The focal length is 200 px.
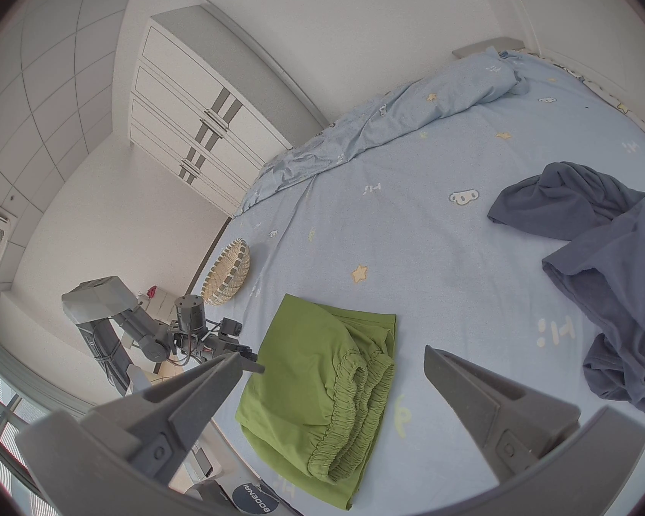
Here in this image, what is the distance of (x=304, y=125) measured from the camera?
1.411 metres

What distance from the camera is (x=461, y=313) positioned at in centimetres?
21.2

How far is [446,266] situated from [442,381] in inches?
9.24

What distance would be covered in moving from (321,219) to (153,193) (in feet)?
10.916

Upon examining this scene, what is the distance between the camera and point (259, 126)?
1.222m

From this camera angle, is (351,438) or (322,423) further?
(322,423)

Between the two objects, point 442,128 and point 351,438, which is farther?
point 442,128

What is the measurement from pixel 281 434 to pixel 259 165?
1.774m

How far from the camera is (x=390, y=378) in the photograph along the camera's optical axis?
0.702 ft

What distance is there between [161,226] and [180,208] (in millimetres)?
413

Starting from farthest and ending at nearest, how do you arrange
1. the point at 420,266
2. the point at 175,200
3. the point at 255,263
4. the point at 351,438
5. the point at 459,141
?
the point at 175,200 > the point at 255,263 > the point at 459,141 > the point at 420,266 > the point at 351,438

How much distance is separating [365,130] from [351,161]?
12.2 cm

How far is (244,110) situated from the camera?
1.118m

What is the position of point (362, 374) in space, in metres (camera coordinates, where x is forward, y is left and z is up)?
(0.210, -0.047, -0.138)

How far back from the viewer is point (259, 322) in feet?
1.577

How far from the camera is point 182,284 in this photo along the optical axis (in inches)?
110.34

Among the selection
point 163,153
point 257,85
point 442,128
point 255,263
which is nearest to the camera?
point 442,128

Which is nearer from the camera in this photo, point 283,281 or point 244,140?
point 283,281

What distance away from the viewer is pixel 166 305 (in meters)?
2.566

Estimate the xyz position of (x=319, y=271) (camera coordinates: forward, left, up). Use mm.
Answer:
(438, 7, -29)

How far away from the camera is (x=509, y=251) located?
0.202m

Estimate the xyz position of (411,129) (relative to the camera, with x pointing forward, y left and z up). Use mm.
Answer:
(500, -267, 391)

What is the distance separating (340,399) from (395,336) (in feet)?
0.370
